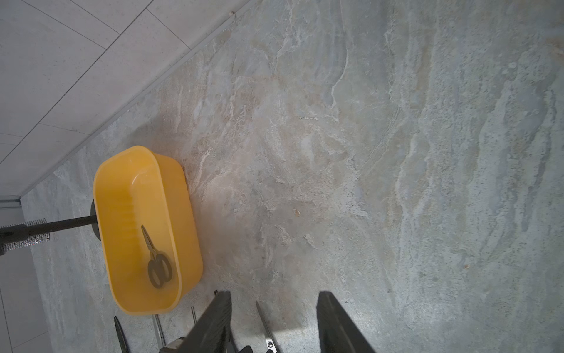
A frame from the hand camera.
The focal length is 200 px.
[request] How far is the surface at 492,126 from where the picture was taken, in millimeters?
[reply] 216 millimeters
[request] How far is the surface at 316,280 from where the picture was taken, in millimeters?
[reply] 288 millimeters
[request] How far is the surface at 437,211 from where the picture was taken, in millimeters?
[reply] 235 millimeters
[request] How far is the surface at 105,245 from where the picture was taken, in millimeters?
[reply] 355 millimeters
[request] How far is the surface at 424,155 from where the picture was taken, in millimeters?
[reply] 238 millimeters
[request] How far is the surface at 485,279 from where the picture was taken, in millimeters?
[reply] 222 millimeters
